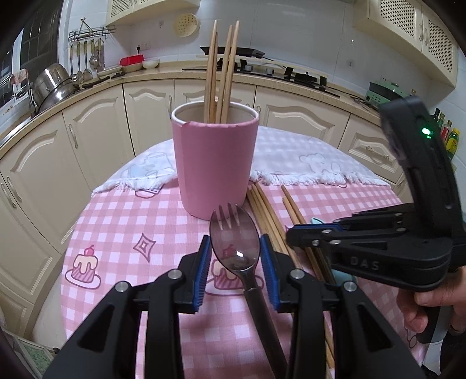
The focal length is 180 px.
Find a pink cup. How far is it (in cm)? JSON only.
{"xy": [212, 154], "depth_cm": 14.0}
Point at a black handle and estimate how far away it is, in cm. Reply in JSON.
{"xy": [254, 298], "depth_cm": 10.4}
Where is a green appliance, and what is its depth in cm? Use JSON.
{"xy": [374, 96], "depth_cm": 64.3}
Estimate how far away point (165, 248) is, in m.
0.166
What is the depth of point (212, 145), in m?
0.135
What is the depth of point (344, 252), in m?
0.093
